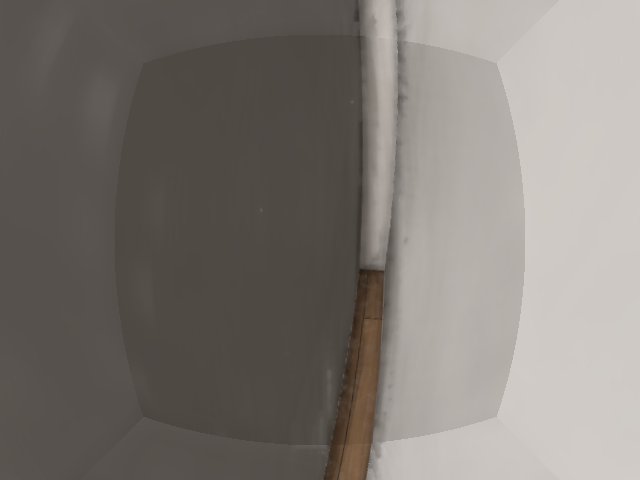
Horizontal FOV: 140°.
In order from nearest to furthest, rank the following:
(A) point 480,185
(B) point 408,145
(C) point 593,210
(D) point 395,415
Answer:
(C) point 593,210, (A) point 480,185, (D) point 395,415, (B) point 408,145

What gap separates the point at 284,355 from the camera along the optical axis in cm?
18.8

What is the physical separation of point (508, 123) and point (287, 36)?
15.9 cm

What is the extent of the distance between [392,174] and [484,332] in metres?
1.08

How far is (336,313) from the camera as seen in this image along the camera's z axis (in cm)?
51.6

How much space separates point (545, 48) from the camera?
0.234 ft

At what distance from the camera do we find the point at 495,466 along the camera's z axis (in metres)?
0.09

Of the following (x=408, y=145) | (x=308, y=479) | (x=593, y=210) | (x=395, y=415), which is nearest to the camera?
(x=593, y=210)

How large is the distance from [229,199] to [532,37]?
0.18m

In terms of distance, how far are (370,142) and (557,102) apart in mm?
1082

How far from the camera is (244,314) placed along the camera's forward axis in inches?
4.78

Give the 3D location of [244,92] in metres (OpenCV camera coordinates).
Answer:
(-0.034, -0.066, 0.101)

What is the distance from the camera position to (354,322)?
1211 millimetres

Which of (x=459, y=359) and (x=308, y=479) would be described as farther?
(x=308, y=479)

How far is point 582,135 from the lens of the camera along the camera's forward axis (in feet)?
0.21

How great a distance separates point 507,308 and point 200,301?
0.17m

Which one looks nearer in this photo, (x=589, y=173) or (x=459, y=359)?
(x=589, y=173)

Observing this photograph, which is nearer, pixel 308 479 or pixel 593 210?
pixel 593 210

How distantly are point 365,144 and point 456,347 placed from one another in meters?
1.04

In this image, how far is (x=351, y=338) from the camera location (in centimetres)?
113.7

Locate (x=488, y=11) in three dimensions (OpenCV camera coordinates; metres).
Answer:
(0.130, -0.176, 0.115)

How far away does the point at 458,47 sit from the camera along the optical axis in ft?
0.65

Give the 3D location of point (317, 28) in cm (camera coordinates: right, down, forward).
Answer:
(-0.3, -21.6, 20.6)
